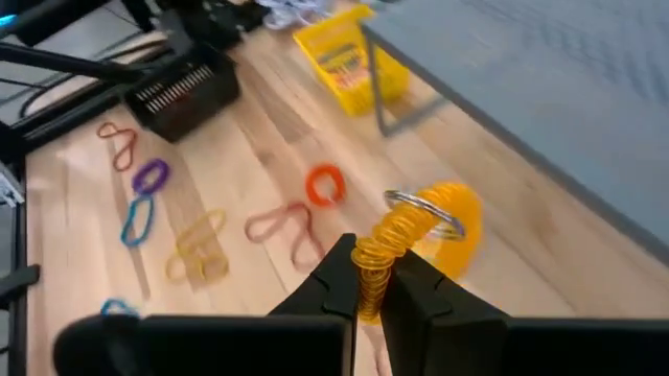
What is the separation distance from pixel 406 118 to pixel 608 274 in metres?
0.259

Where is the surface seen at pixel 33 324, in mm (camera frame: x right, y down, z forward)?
(-341, 152, 381)

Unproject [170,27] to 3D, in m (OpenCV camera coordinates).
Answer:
(-0.290, -0.286, 0.595)

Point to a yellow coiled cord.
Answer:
[419, 226]

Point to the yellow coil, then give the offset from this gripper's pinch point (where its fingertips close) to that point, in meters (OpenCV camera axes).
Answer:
(372, 274), offset (-0.001, 0.002, -0.025)

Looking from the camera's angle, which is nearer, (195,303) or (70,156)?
(195,303)

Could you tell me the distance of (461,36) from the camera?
259 millimetres

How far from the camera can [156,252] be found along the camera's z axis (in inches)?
15.76

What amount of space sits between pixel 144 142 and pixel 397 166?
0.382m

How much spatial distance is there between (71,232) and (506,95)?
1.723ft

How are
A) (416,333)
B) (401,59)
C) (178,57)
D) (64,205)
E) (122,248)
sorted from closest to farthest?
(416,333), (401,59), (122,248), (64,205), (178,57)

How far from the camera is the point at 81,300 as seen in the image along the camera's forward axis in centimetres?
38.6

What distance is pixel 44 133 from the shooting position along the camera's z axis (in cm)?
55.5

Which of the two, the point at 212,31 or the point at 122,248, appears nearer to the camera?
the point at 122,248

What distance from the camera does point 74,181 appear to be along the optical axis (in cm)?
49.9

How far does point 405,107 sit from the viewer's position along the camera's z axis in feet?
1.440

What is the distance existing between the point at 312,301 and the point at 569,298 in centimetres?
31.0

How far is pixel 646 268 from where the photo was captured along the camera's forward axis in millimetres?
286

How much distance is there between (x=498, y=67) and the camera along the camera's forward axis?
234mm
